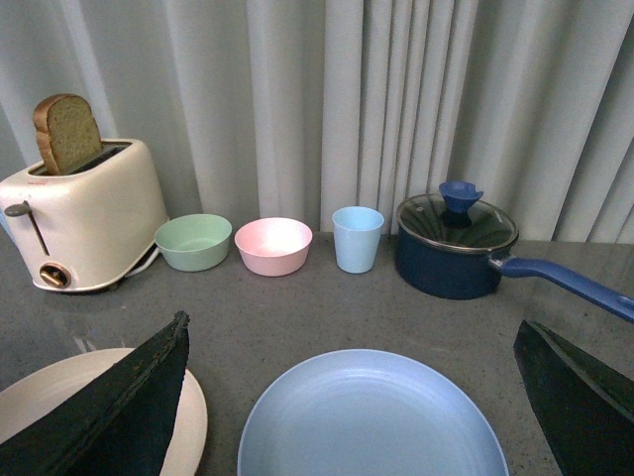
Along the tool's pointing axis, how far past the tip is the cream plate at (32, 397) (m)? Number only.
0.176
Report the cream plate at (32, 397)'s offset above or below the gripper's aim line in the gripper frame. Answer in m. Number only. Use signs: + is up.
-0.249
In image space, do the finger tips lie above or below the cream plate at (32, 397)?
above
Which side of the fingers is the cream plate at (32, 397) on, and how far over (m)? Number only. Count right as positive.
-0.285
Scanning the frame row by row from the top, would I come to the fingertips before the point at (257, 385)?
yes
